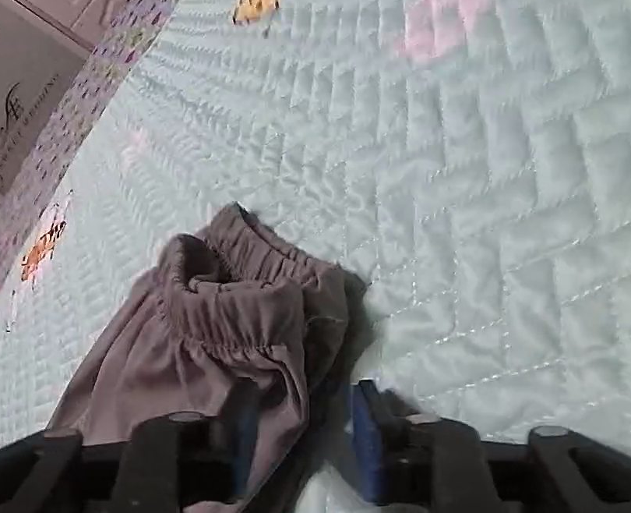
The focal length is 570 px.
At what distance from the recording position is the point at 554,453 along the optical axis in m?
0.083

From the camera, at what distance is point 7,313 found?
62.5cm

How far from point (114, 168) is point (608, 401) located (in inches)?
19.77

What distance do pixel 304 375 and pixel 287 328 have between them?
1.4 centimetres

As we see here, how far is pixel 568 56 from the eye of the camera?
166 mm

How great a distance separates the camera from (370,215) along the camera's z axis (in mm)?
207

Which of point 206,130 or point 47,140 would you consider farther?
point 47,140

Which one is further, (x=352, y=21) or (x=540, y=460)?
(x=352, y=21)

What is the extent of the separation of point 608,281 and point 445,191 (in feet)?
0.226

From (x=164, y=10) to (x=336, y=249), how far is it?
2.550 feet

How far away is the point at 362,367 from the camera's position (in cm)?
16.7

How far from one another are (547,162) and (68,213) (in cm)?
55.9

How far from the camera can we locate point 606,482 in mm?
75

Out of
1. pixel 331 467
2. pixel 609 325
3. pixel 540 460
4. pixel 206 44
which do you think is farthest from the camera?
pixel 206 44

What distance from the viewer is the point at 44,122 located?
2.118m

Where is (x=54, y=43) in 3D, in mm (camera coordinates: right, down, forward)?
(-1033, -845, 2029)

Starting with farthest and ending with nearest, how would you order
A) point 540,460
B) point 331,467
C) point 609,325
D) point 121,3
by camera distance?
point 121,3, point 331,467, point 609,325, point 540,460

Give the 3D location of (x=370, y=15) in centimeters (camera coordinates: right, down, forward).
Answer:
(2.8, -12.4, 28.0)

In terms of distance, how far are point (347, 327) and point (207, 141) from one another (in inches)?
8.91

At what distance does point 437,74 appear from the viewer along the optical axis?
215 mm

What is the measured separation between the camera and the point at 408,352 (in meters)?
0.164

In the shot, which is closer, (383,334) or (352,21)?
(383,334)

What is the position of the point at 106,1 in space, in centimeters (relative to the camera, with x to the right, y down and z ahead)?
(-83.1, -101.6, 205.6)
